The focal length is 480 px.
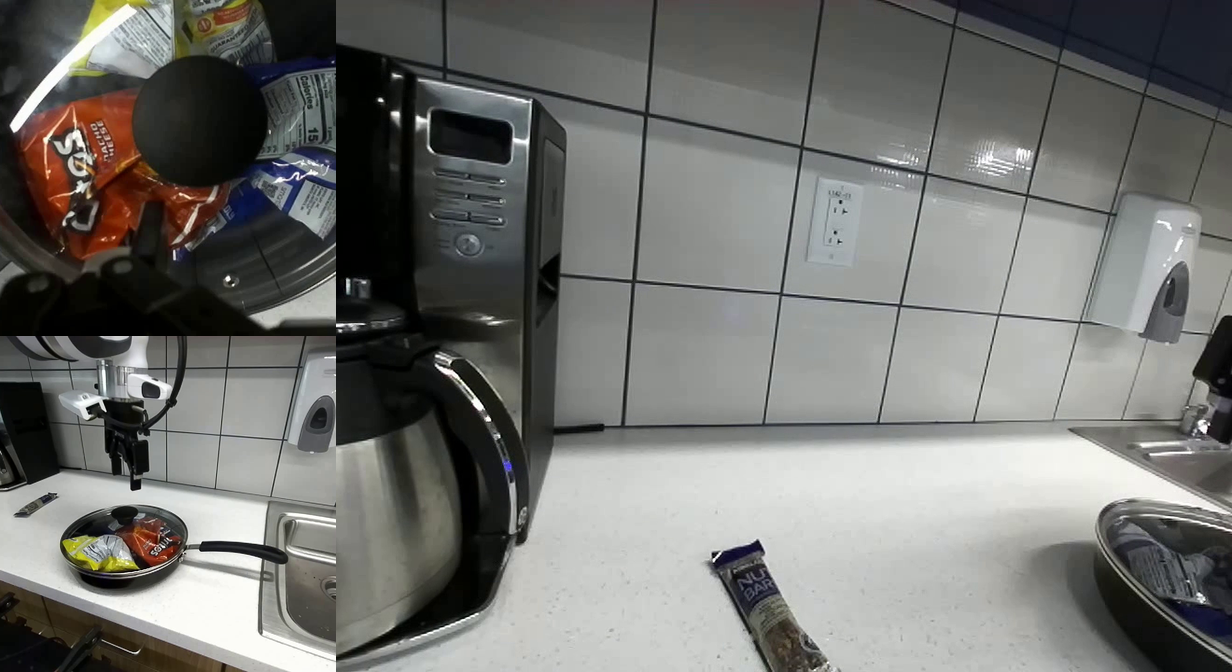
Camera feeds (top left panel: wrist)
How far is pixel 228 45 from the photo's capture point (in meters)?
0.263

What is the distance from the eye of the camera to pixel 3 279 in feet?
1.187

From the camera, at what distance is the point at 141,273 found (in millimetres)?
111

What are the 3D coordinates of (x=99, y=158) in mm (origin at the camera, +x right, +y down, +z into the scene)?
(-39, -6, 282)

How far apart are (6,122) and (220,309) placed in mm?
230

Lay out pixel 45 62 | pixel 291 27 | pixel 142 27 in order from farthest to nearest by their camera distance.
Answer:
pixel 291 27 > pixel 45 62 > pixel 142 27

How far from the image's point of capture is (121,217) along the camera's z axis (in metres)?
0.288

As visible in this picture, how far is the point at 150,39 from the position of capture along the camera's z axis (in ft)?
0.837

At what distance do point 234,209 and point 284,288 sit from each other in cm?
5.9

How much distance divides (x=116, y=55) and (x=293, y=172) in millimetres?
120

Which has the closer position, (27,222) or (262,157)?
(262,157)

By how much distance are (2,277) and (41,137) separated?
0.131 m

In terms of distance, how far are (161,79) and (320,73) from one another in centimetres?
9.9

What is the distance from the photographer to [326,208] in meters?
0.281

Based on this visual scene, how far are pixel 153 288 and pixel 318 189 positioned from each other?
195 mm

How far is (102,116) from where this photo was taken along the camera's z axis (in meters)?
0.277

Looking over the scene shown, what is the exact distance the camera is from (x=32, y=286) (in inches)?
4.23

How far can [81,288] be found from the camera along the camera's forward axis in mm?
113

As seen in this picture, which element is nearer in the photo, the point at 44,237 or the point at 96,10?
the point at 96,10

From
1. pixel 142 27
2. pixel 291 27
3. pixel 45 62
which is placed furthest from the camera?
pixel 291 27

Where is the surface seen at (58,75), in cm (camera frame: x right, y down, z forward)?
(-6.2, -5.2, 27.7)

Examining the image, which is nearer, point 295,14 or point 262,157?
point 262,157

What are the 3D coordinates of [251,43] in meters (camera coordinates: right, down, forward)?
(0.048, -0.072, 0.272)
